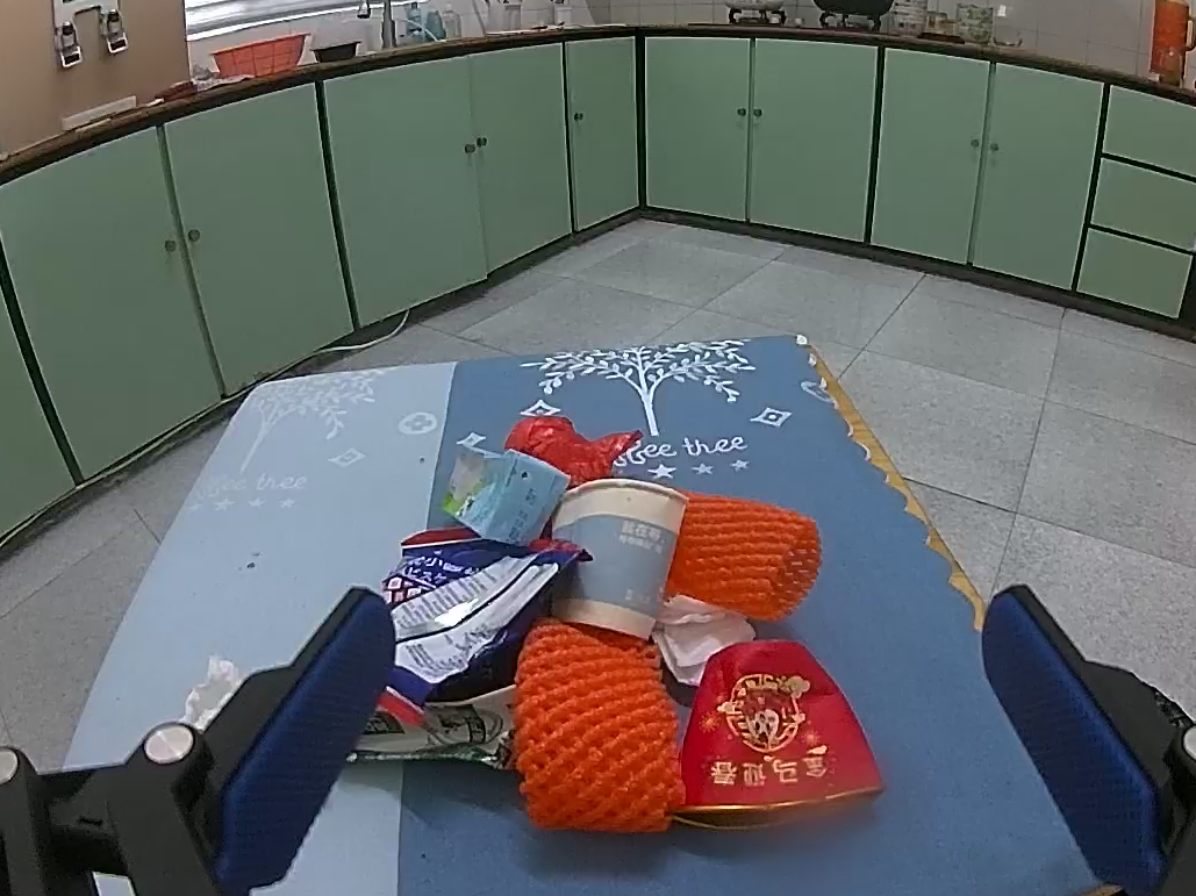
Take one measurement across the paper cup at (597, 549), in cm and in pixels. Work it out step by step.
Actual span ≈ 6.0 cm
Edge pixels: (558, 540), (670, 566)
Span in pixels = √((670 − 558)² + (566 − 540)²) = 115 px
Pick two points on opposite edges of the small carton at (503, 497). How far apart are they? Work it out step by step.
Actual span ≈ 4.9 cm
Edge pixels: (493, 540), (515, 453)
Span in pixels = √((515 − 493)² + (540 − 453)²) = 90 px
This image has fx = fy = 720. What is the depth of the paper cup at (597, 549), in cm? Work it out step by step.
Distance from the camera = focal length × actual span ÷ span in pixels = 720 × 6.0 ÷ 115 = 37.6 cm
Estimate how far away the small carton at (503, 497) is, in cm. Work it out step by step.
Distance from the camera = focal length × actual span ÷ span in pixels = 720 × 4.9 ÷ 90 = 39.2 cm
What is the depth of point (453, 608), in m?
0.329
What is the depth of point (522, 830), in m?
0.275
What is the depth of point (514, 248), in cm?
225.1
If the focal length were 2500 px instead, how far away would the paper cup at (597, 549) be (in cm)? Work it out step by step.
Distance from the camera = focal length × actual span ÷ span in pixels = 2500 × 6.0 ÷ 115 = 130.4 cm
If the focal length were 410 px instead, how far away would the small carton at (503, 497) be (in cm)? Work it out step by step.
Distance from the camera = focal length × actual span ÷ span in pixels = 410 × 4.9 ÷ 90 = 22.3 cm
